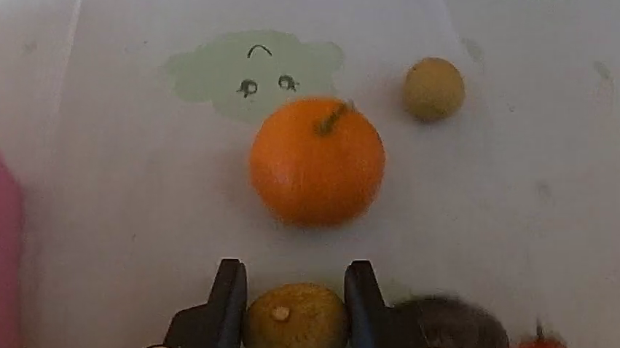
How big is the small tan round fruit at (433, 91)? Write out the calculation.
Actual span: about 2.4 cm
Edge pixels: (433, 57), (433, 122)
Span in pixels = 122 - 57 = 65 px
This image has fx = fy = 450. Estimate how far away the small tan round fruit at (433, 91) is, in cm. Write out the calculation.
Depth = focal length * actual span / span in pixels = 450 * 2.4 / 65 = 16.6 cm
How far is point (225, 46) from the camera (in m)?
0.17
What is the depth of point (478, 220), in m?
0.15
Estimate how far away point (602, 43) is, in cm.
21.5
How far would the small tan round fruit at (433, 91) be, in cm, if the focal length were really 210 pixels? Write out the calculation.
Depth = focal length * actual span / span in pixels = 210 * 2.4 / 65 = 7.8 cm
